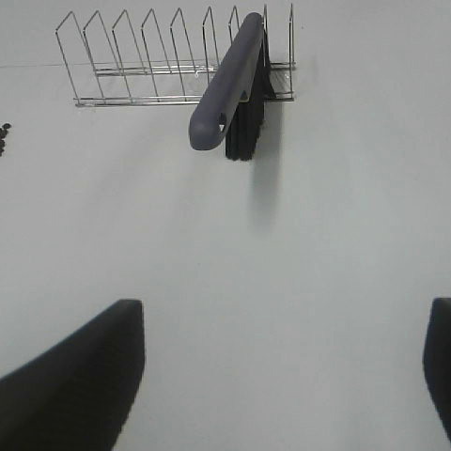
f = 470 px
Is my end effector aligned on the brush @ [229, 81] inside 0.03 m? True or false? False
Measured only along the gripper's pointing direction, how far away from the fingertips is the brush @ [229, 81]? [meters] Just the number. 0.370
